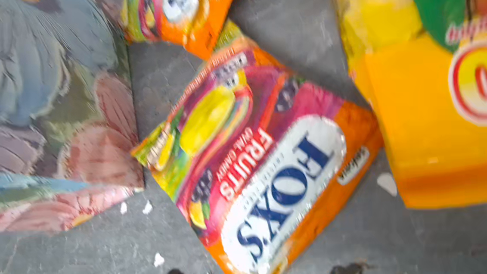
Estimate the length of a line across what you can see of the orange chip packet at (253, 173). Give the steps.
True size: about 13.5 cm
Endpoints: (171, 112), (324, 227)
Size in pixels = sqrt((324 - 171)^2 + (227 - 112)^2) = 191 px
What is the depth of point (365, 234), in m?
0.17
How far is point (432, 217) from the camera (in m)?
0.16
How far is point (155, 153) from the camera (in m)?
0.23
